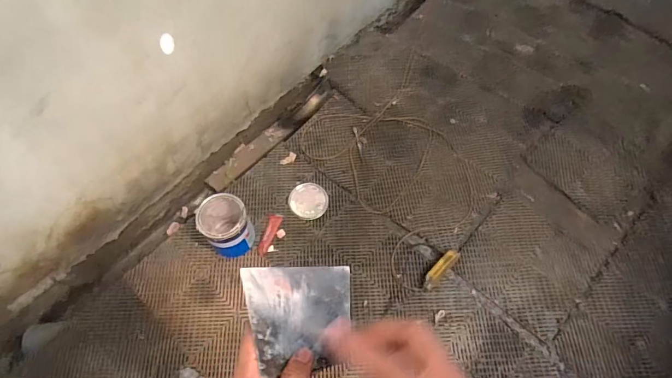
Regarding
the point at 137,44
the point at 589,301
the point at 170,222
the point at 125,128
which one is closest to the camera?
the point at 137,44

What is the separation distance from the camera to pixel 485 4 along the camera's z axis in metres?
2.093

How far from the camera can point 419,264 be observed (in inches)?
58.94

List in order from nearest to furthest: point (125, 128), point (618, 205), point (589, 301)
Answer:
point (125, 128) → point (589, 301) → point (618, 205)

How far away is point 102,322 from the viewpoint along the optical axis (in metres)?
1.406

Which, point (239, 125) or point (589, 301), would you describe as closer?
point (589, 301)

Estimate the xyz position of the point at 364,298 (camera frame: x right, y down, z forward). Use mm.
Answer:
(99, 387, 1456)

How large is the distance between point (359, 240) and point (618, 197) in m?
1.022

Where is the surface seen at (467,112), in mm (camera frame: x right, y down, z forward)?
(572, -333, 1785)

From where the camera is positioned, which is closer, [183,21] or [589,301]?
[183,21]

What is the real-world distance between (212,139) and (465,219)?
1056 millimetres

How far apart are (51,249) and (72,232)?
81 mm

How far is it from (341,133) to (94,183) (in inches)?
36.72

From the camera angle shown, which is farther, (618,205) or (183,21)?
(618,205)

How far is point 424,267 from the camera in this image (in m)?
1.495

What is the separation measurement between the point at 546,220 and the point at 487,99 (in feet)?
1.866

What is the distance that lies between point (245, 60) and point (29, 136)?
2.350 feet

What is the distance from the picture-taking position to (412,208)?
161.0 cm

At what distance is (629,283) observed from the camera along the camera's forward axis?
1.473 meters

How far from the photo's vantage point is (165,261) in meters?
1.514

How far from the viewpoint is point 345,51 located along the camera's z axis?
2.005m

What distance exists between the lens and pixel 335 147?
5.659 feet

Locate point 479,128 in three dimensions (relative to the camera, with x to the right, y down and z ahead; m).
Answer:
(0.611, -0.257, 1.753)
